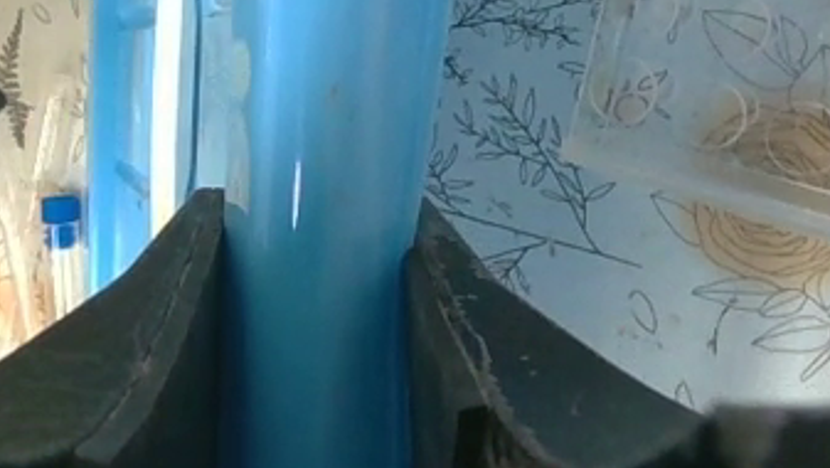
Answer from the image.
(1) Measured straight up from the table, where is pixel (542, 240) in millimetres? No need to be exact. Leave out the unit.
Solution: 0
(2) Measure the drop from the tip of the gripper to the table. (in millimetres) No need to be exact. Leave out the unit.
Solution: 138
